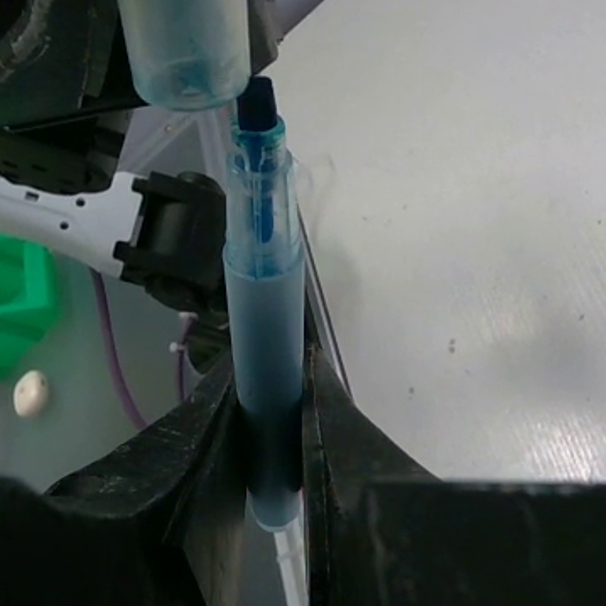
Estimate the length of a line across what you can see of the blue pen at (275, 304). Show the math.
Actual size: about 1.1 cm
Opposite edges: (228, 304), (303, 304)
Size in the image = 303 - 228 = 75 px
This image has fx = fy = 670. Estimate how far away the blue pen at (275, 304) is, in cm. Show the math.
Depth = focal length * actual size / size in the image = 670 * 1.1 / 75 = 9.8 cm
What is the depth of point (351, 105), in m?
0.58
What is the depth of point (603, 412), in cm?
36.2
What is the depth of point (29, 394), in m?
0.73
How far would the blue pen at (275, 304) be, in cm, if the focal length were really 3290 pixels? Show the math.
Depth = focal length * actual size / size in the image = 3290 * 1.1 / 75 = 48.3 cm
